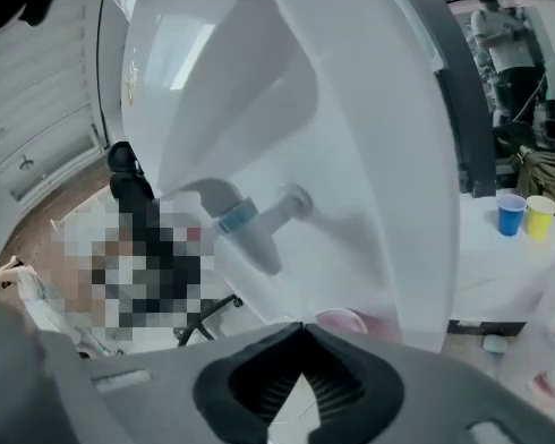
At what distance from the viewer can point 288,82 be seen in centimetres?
7.0

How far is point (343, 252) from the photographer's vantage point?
115mm

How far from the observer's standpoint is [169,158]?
159 millimetres

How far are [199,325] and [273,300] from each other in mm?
998

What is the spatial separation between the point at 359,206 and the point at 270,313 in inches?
10.83

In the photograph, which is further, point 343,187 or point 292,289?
point 292,289

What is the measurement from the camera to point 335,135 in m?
0.075

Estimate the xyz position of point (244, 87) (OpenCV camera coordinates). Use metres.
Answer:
(-0.020, -0.074, 0.084)

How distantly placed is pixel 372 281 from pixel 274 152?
114 millimetres

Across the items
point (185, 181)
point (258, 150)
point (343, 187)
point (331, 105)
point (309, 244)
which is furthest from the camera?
point (185, 181)

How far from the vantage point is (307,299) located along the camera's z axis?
195mm

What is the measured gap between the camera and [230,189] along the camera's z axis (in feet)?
0.286

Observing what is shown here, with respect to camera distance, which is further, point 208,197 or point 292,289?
point 292,289

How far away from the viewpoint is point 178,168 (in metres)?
0.166

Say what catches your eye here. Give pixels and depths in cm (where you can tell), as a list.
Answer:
- yellow cup (541, 216)
- taps (263, 223): 9.7 cm
- blue cup (509, 213)
- white counter (495, 274)

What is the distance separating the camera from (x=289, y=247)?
0.157 metres

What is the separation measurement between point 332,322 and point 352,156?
0.172 m

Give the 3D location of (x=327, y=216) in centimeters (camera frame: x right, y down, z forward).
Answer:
(3.3, -0.4, 10.8)
